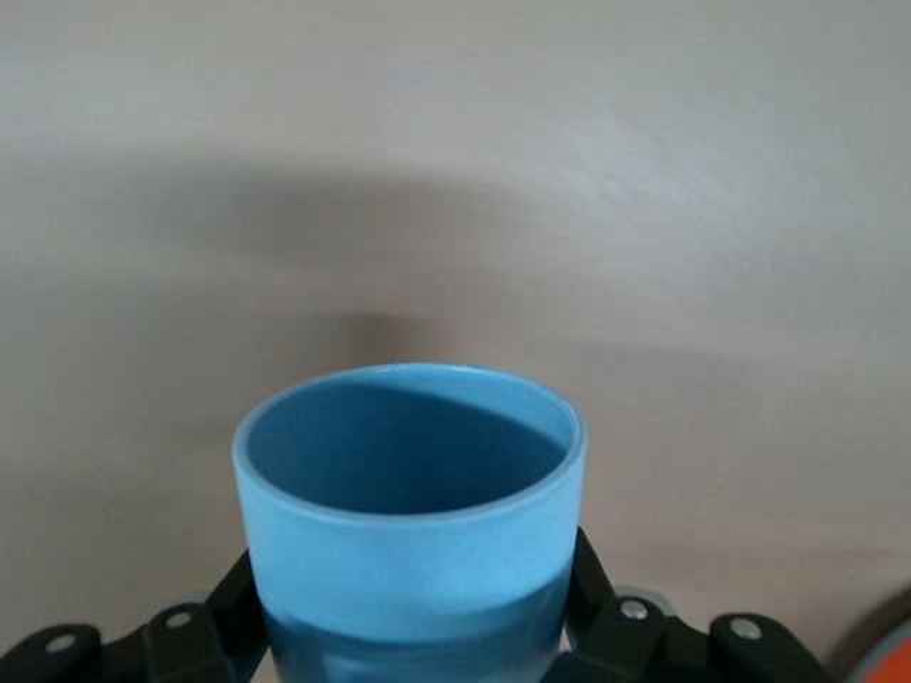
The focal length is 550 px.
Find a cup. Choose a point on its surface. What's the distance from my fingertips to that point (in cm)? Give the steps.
Where the fingertips would meet: pixel (422, 544), depth ≈ 16.4 cm
Cup: pixel (413, 490), depth ≈ 16.4 cm
Forward = object depth - fingertip depth = 16.4 - 16.4 = 0.0 cm
Right of the fingertips ≈ -0.3 cm
Down from the fingertips ≈ -1.6 cm
Distance = √(forward² + right² + down²) = √(0.0² + (-0.3)² + (-1.6)²) = 1.6 cm
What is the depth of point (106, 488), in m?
0.259
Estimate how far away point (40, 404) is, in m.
0.249
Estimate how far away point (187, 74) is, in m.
0.211
